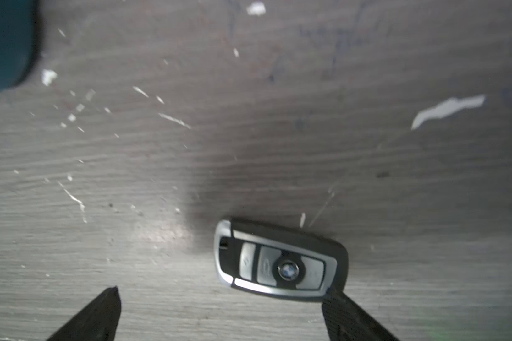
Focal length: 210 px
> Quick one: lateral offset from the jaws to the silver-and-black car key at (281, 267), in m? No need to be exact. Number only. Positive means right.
+0.03
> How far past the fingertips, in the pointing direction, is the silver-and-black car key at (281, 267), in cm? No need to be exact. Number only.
2
